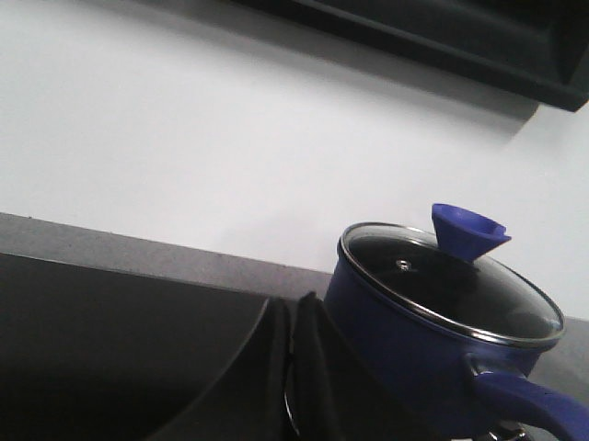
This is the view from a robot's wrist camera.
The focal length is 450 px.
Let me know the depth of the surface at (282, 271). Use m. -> It's about 0.606m away.
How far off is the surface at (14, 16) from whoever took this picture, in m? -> Approximately 0.473m.
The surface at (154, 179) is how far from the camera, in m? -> 0.556m from the camera.
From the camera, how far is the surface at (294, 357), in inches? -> The camera is 3.9in from the surface at (294, 357).
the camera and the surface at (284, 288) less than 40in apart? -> yes
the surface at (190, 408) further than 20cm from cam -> no
